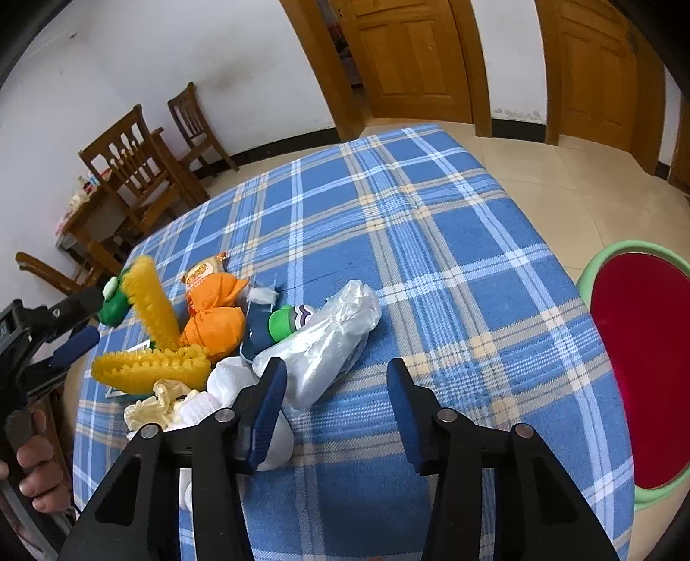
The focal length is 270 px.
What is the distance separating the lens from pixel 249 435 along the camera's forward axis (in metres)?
0.070

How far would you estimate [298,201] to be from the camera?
0.258 metres

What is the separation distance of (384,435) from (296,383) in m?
0.050

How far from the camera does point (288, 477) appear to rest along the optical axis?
11.6 cm

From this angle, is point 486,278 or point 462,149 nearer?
point 486,278

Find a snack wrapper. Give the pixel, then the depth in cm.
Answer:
(202, 269), 20.9 cm

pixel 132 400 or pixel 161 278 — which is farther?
pixel 161 278

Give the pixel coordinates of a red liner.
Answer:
[642,366]

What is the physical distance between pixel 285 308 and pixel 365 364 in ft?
0.191

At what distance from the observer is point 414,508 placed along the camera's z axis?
0.293ft

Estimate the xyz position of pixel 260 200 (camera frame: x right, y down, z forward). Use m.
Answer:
(-0.092, -0.111, 0.289)

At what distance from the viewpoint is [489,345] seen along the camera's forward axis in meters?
0.121

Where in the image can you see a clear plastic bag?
[328, 341]

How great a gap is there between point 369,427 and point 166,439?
0.093 m

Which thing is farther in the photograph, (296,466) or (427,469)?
(296,466)

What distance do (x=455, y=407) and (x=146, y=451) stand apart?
0.126m

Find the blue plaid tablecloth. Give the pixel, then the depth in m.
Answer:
[410,224], 0.188 m

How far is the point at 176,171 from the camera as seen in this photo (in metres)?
1.176

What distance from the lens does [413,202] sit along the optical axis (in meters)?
0.202

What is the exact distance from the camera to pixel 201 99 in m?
1.429

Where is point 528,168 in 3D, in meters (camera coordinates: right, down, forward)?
(0.912, -0.612, 0.940)
